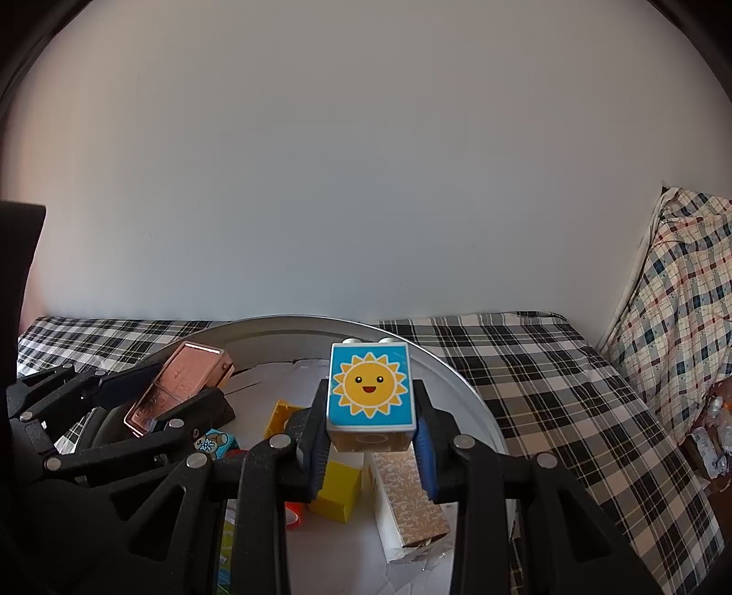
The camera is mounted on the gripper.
### For my depth test, please say which of pixel (489,219) and the checked cloth located at (549,390) is the farther object.
Pixel (489,219).

### Depth-wise, which is further back, the patterned box located at (411,499) or the small blue picture brick located at (214,444)?
The small blue picture brick.

### Can you tell me whether the tray located at (462,390) or the small yellow block located at (336,490) is closer to the camera?
The small yellow block.

### Pixel (346,257) and pixel (380,542): which is further from the camera?
Pixel (346,257).

### What distance separates pixel (351,194) from the camera (metres)? No need to be exact.
0.29 m.

### How far are the tray located at (462,390) and the checked cloth located at (549,390) from each other (metres)? No need to be exact.
0.15 m.

### Depth estimate for pixel (440,176), please. In metres, please. No need to be exact.
0.29 m.

